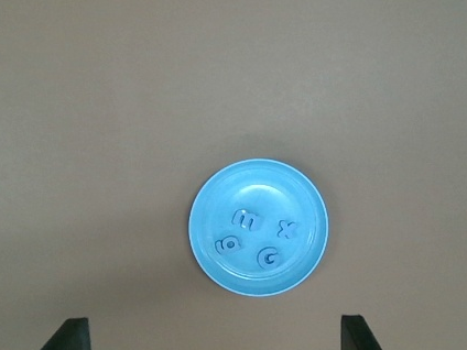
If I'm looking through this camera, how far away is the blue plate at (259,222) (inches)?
Approx. 24.6 inches.

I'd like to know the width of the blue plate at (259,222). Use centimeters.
Approx. 19.6 centimeters.

